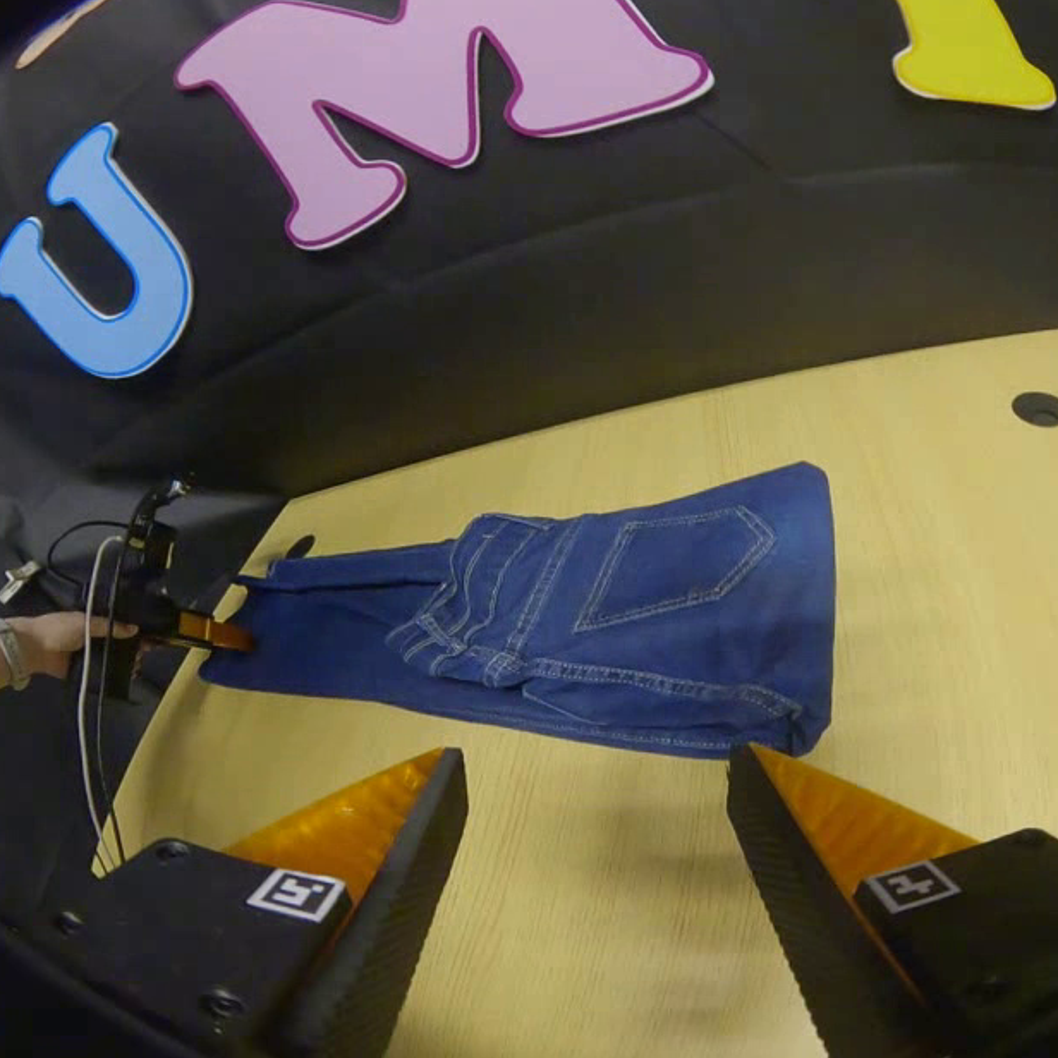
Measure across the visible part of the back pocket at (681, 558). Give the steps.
Actual size ~ 12.7 cm
Edge pixels: (597, 579), (773, 537)
Size in pixels = sqrt((773 - 597)**2 + (579 - 537)**2) = 181 px
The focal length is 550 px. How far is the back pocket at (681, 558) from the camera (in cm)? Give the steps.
Distance = focal length * actual size / size in pixels = 550 * 12.7 / 181 = 38.6 cm
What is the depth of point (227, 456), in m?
0.63
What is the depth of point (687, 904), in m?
0.20
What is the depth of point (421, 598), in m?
0.47
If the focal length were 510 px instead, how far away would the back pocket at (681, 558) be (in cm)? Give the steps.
Distance = focal length * actual size / size in pixels = 510 * 12.7 / 181 = 35.8 cm
